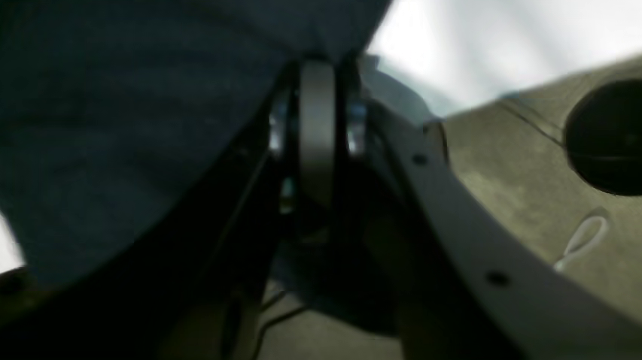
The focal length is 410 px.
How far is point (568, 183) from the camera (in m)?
0.805
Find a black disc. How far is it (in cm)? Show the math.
Pixel: (636, 112)
Edge pixels: (637, 80), (637, 195)
Size in pixels = 195 − 80 = 115 px
True size ≈ 21.4 cm
Distance from the camera = focal length × true size ÷ size in pixels = 410 × 21.4 ÷ 115 = 76.3 cm
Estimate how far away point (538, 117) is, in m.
0.786
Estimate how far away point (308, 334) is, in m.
1.145
